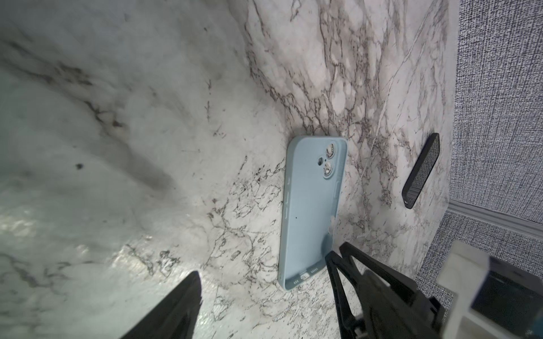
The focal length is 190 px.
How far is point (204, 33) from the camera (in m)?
0.105
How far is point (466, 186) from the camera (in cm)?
70.0
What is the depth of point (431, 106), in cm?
36.2
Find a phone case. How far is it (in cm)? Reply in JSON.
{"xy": [315, 154], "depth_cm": 18.4}
